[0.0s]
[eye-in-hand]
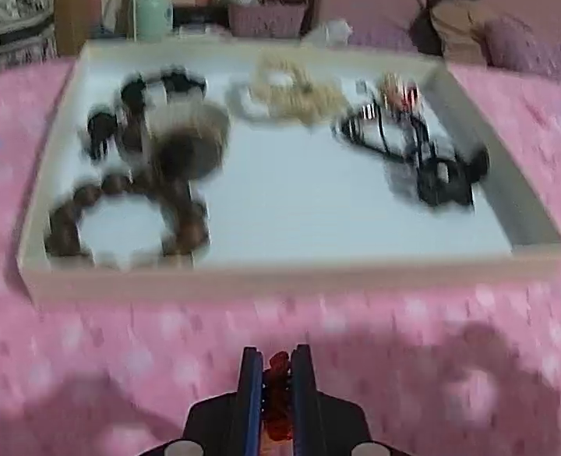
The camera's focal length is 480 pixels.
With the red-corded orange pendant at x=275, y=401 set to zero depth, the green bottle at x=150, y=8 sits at 36.0 inches.
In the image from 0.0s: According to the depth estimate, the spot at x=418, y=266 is 10.0 inches from the camera.
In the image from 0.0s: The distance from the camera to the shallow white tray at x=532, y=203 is 12.3 inches.
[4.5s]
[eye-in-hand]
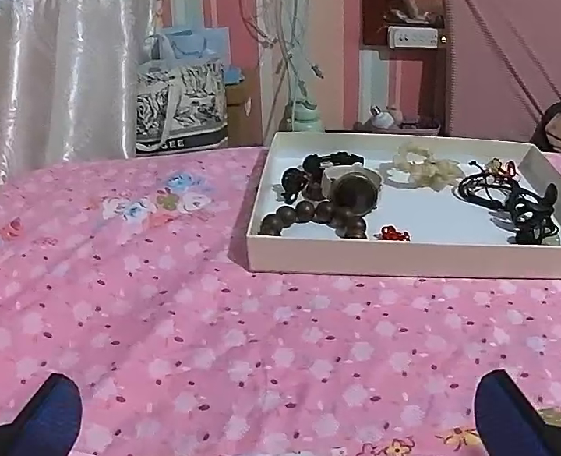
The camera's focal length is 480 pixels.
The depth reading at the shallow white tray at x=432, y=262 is 14.6 inches.
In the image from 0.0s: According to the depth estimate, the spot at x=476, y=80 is 18.7 inches from the camera.
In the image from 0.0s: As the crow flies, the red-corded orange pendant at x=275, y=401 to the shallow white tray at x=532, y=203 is 10.7 inches.
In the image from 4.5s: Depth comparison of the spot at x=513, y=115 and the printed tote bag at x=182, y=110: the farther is the spot at x=513, y=115.
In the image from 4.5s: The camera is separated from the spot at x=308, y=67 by 52.4 inches.
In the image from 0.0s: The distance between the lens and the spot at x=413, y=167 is 14.0 inches.
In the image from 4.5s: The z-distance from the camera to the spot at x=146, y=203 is 18.3 inches.
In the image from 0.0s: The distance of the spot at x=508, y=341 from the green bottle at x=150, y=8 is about 42.0 inches.
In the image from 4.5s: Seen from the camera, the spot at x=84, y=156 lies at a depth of 30.7 inches.
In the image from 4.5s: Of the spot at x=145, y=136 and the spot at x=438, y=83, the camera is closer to the spot at x=145, y=136.
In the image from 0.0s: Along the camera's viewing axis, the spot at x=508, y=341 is 10.3 inches out.
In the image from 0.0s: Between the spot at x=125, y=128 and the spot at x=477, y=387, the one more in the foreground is the spot at x=477, y=387.
